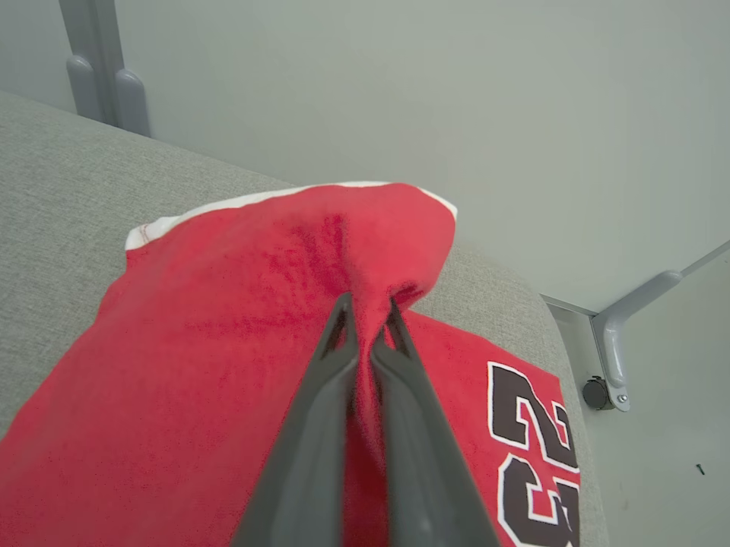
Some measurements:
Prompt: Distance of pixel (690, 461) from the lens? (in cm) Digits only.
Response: 68.5

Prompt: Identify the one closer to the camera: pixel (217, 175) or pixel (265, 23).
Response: pixel (217, 175)

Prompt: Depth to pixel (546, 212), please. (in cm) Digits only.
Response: 62.7

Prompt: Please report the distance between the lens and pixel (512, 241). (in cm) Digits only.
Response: 68.6

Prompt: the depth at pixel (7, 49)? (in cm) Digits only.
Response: 48.9

